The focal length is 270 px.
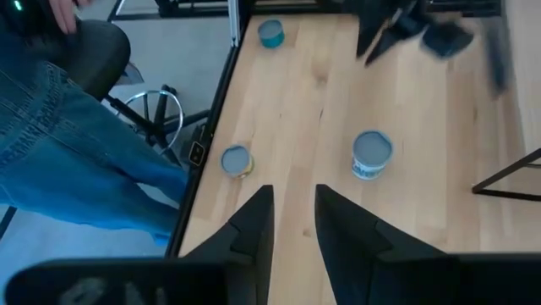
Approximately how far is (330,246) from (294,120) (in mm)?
515

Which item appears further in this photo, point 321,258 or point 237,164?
point 237,164

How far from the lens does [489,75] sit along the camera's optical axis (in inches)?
20.90

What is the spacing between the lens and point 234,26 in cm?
69.7

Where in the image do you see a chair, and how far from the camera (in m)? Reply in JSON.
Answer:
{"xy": [101, 51], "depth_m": 0.997}

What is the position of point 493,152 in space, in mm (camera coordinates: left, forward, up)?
(-398, 477, -4)

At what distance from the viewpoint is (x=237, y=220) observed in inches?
2.86

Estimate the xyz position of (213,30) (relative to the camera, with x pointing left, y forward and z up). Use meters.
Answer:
(0.401, 1.919, 0.843)

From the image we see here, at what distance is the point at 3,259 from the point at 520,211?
90.83 inches

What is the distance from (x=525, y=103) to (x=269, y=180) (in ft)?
1.358

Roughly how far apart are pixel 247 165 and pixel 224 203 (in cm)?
9.3

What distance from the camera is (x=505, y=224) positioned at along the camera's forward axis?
1.423 feet

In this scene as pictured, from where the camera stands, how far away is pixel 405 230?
0.464 m

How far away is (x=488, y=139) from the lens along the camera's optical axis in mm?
488

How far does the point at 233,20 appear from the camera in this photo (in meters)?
0.690

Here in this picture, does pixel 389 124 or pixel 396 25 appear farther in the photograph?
pixel 389 124

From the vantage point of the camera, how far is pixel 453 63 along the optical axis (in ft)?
1.831
